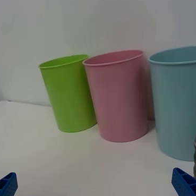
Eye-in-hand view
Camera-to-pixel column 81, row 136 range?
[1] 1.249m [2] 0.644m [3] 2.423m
2
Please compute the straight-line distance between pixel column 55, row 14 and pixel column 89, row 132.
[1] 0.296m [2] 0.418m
2
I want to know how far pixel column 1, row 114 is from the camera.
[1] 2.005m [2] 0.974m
2
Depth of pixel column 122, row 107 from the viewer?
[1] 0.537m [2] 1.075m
1
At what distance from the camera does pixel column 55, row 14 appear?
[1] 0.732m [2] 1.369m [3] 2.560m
1
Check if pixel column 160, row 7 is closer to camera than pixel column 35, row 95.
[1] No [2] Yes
2
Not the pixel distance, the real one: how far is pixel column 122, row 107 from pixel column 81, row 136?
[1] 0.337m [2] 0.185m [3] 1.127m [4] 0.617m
2
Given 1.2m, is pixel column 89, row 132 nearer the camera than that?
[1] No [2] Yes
2
